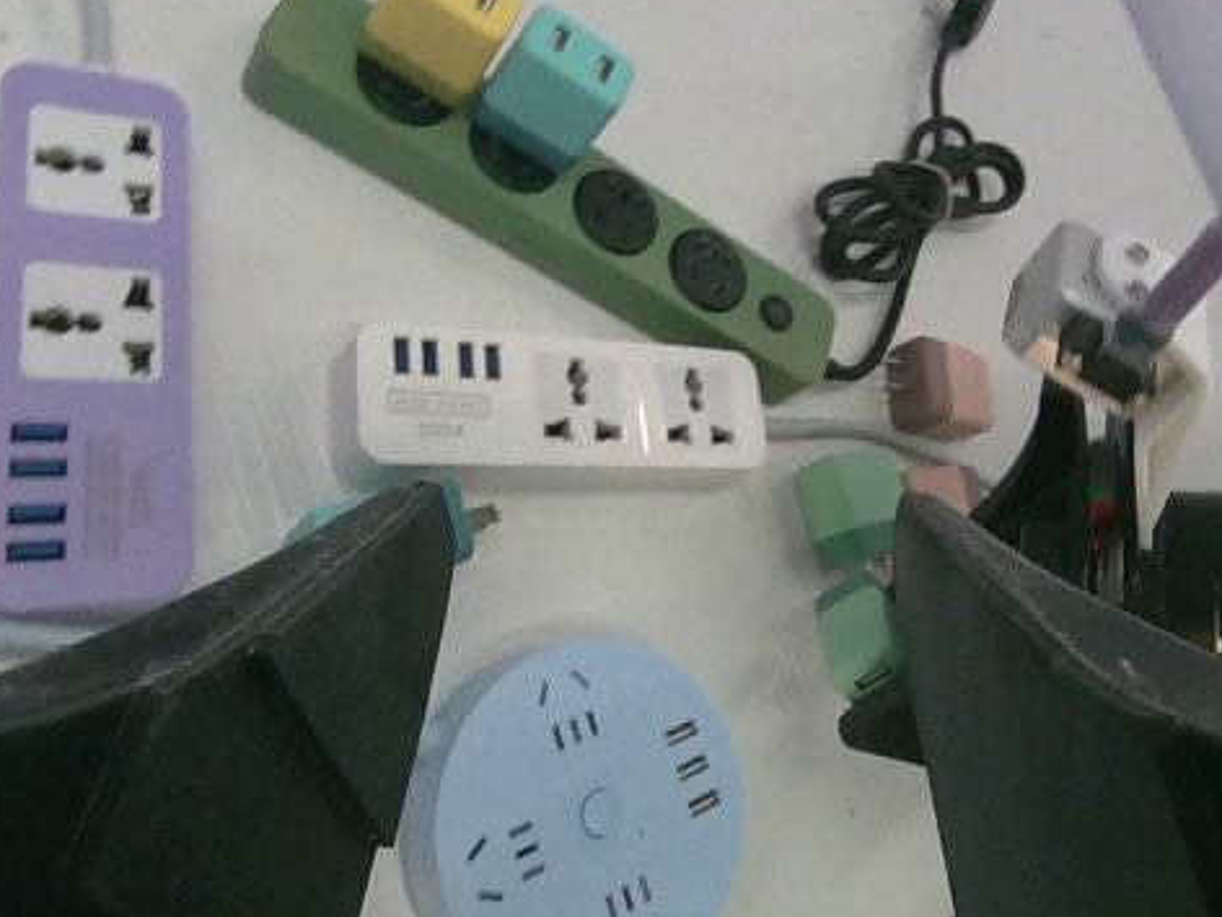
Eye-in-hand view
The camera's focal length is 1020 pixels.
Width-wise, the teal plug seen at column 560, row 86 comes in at 3.9 centimetres.
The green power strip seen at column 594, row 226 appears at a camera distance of 38.1 centimetres.
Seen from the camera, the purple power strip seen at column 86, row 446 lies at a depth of 26.6 centimetres.
